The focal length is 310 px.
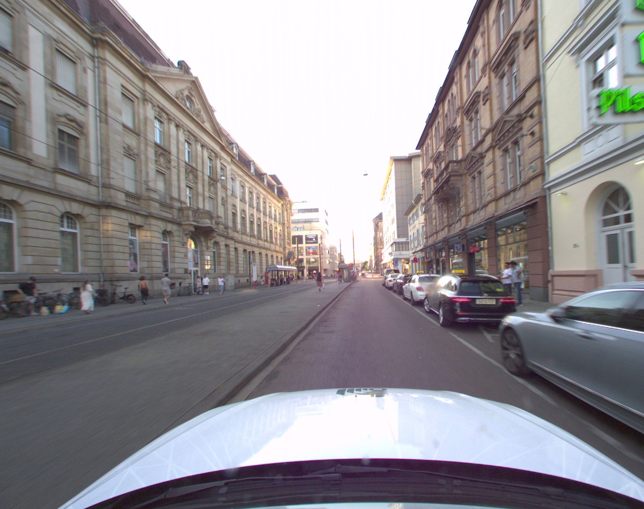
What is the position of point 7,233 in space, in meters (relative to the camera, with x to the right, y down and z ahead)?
(-15.48, -0.95, 17.48)

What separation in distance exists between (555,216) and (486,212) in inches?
247

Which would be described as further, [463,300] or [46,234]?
[46,234]

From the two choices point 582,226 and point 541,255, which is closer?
point 582,226

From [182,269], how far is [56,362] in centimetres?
2367

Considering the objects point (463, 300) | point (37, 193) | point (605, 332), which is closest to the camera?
point (605, 332)

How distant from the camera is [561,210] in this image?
1023 cm

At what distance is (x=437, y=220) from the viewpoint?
28363 mm

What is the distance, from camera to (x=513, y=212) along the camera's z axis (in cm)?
1187

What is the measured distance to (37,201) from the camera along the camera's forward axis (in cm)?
1816

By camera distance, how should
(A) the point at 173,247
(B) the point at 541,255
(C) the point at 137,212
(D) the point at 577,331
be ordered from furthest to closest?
(A) the point at 173,247, (C) the point at 137,212, (B) the point at 541,255, (D) the point at 577,331

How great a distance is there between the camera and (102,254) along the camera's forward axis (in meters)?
21.7

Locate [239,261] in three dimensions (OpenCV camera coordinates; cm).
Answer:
(-1095, 110, 4383)

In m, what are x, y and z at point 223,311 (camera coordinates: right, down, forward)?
(-4.18, 2.49, 13.92)

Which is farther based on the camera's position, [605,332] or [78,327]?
[78,327]

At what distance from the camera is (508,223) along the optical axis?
45.5ft

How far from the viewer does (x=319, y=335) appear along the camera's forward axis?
7.65 metres

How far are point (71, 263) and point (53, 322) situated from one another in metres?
10.1

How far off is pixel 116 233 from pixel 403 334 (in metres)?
21.7

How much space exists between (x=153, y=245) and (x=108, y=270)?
4206 mm

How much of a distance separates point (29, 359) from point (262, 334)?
4342 millimetres

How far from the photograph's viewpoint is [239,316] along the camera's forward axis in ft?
36.4

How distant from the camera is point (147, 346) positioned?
22.0ft
